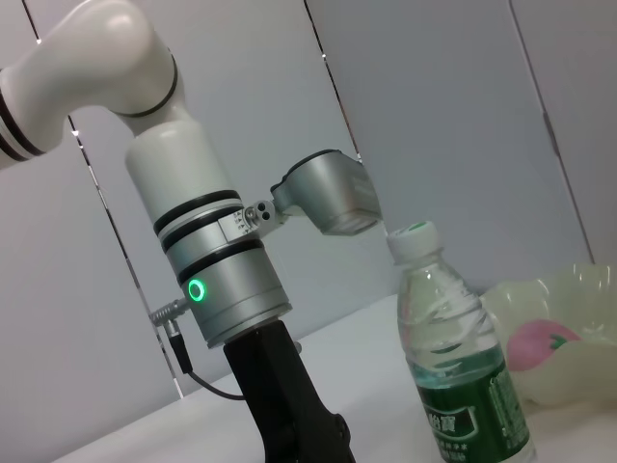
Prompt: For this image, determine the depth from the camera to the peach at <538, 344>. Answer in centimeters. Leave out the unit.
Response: 46.9

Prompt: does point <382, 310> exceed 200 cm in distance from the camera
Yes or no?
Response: No.

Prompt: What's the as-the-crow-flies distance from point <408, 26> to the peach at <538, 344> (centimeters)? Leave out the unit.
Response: 45.2

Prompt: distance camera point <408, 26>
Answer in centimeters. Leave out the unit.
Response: 74.7

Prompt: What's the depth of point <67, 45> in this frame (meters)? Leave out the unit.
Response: 0.351

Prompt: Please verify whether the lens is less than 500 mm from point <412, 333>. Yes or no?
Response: Yes.

